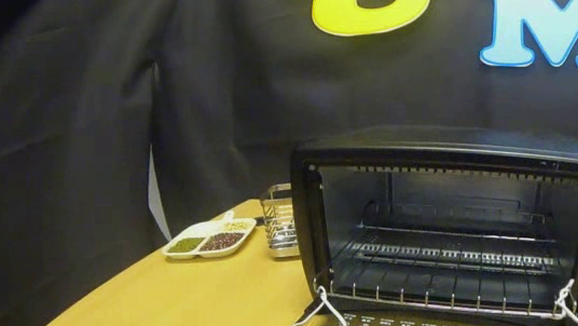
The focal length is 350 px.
The range from the camera to pixel (278,270) is 471 millimeters.
The range from the camera to pixel (486,34) is 613 millimeters.
The range from the camera to pixel (536,174) is 208 millimeters.
The range from the camera to pixel (444,13) is 654 millimeters.
The range from the camera to pixel (252,233) is 642 millimeters.
The range from the camera to pixel (219,307) is 396 millimeters.
The scene depth at pixel (225,118) is 948 millimeters.
